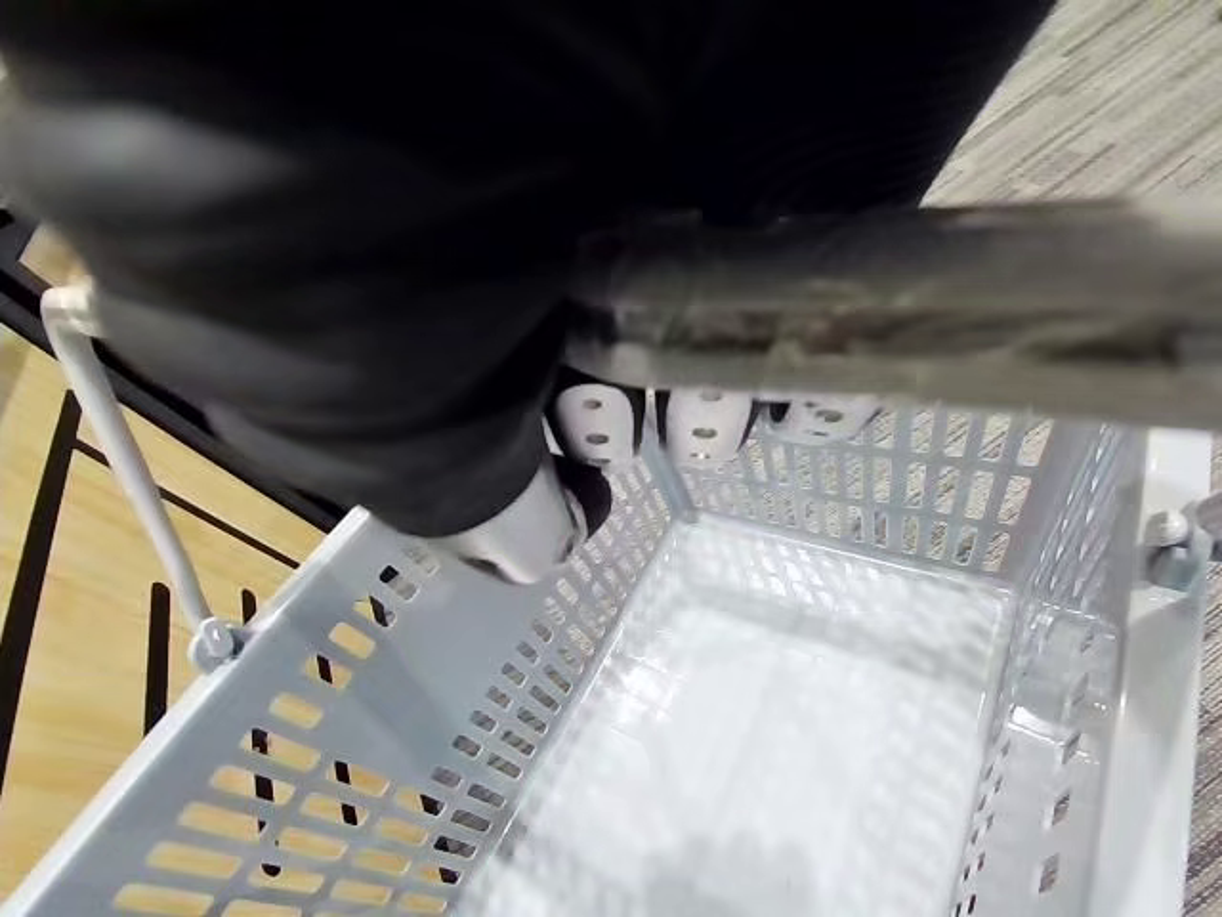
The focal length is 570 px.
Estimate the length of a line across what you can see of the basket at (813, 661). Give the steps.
Actual size: about 23.9 cm
Endpoints: (233, 661), (1196, 661)
Size in pixels = 1196 - 233 = 963 px
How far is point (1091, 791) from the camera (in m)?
0.12
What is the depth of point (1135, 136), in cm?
82.8
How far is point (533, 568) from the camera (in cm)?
10.3
